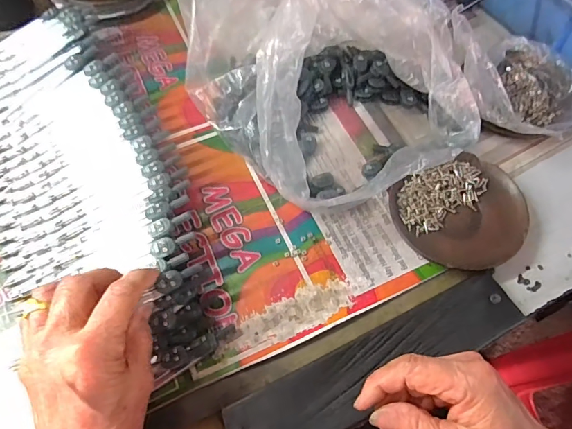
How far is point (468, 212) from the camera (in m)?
0.35
